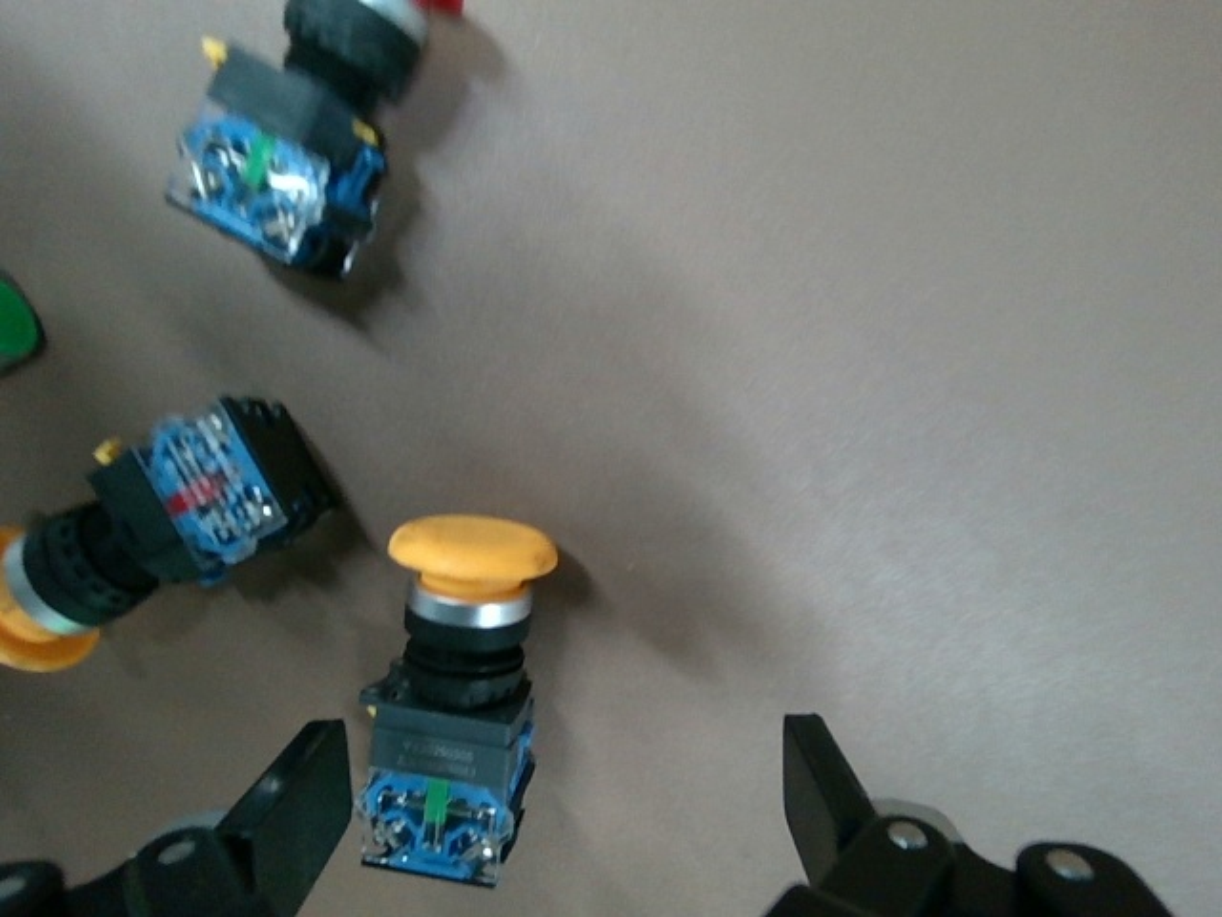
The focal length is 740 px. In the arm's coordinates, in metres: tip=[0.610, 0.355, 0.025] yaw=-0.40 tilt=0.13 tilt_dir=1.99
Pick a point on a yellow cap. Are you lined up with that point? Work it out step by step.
Yellow cap: at (472, 558)
Going straight down, the gripper lands at: (583, 687)
Error right in the image ≈ -0.021 m
Error up in the image ≈ 0.039 m
Image right, in the arm's axes = (cos(yaw), sin(yaw)) = (cos(-0.40), sin(-0.40)) = (0.921, -0.389)
Image up, in the arm's axes = (-sin(yaw), cos(yaw)) = (0.389, 0.921)
Move = error right * image right + error up * image up = -0.021 * (0.921, -0.389) + 0.039 * (0.389, 0.921) = (-0.004, 0.044) m
Goal = tip + move = (0.610, 0.355) + (-0.004, 0.044) = (0.606, 0.399) m
Distance to move = sqrt((-0.004)^2 + 0.044^2) = 0.044 m
Lined up (within 0.02 m)? 0.044 >= 0.02, so no
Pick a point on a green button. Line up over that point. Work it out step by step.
Green button: at (20, 325)
Going straight down, the gripper lands at: (583, 687)
Error right in the image ≈ -0.146 m
Error up in the image ≈ 0.096 m
Image right, in the arm's axes = (cos(yaw), sin(yaw)) = (cos(-0.40), sin(-0.40)) = (0.921, -0.389)
Image up, in the arm's axes = (-sin(yaw), cos(yaw)) = (0.389, 0.921)
Move = error right * image right + error up * image up = -0.146 * (0.921, -0.389) + 0.096 * (0.389, 0.921) = (-0.097, 0.145) m
Goal = tip + move = (0.610, 0.355) + (-0.097, 0.145) = (0.513, 0.500) m
Distance to move = sqrt((-0.097)^2 + 0.145^2) = 0.174 m
Lined up to begin with (within 0.02 m)? 0.174 >= 0.02, so no
